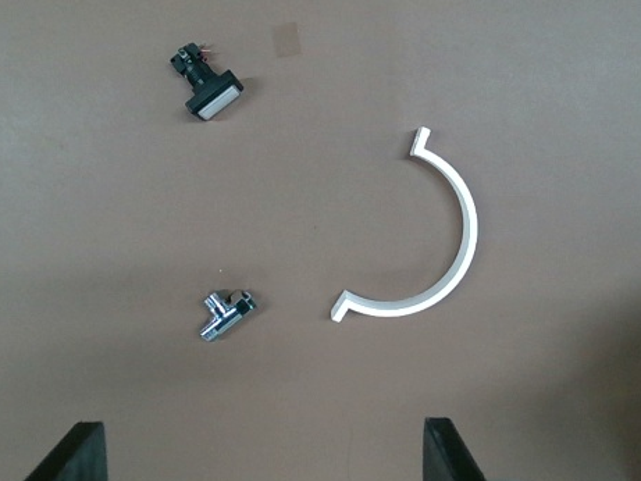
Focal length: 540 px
I want to know how far point (99, 49) is from the camera. In metres, please. 0.486 m
Say the depth of point (278, 123). In metres, please. 0.496 m
How far is point (556, 369) from me, looking through this camera in metres? 0.530 m
Measure point (245, 294) to point (99, 49), straight line. In metres, please. 0.265 m
how far away is point (245, 294) from the camera in this shot
In metres, please. 0.510 m
Let me know the depth of point (312, 91). In metres, please. 0.492 m
Can you tell how far point (157, 59) is from the camera in metres? 0.488 m
